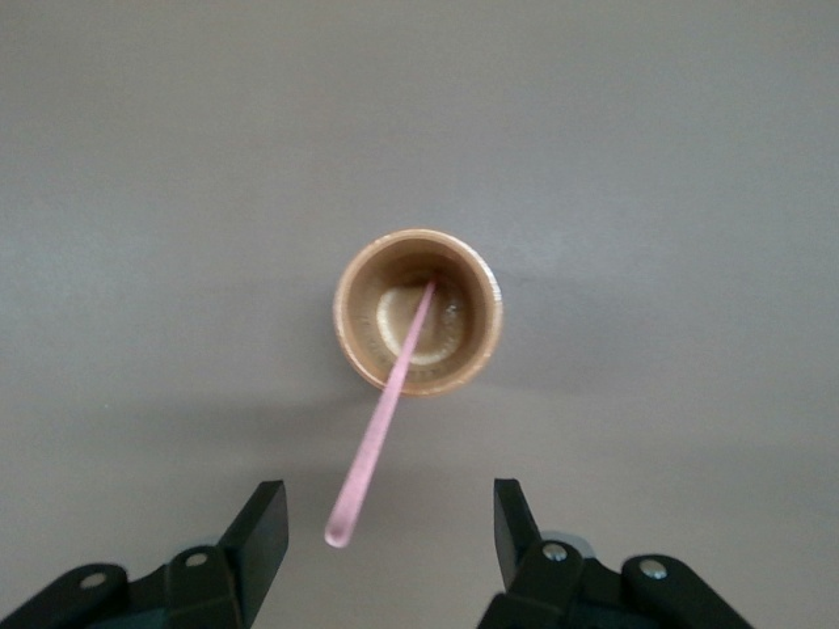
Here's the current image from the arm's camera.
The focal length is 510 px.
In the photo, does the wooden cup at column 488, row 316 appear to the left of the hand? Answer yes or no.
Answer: No
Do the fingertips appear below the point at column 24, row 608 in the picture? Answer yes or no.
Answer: No.
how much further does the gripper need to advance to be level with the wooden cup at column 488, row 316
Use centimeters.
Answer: About 8.0 cm.
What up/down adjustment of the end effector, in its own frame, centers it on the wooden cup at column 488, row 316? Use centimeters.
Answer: 5.1 cm up.
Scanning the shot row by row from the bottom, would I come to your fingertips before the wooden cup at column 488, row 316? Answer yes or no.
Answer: Yes.
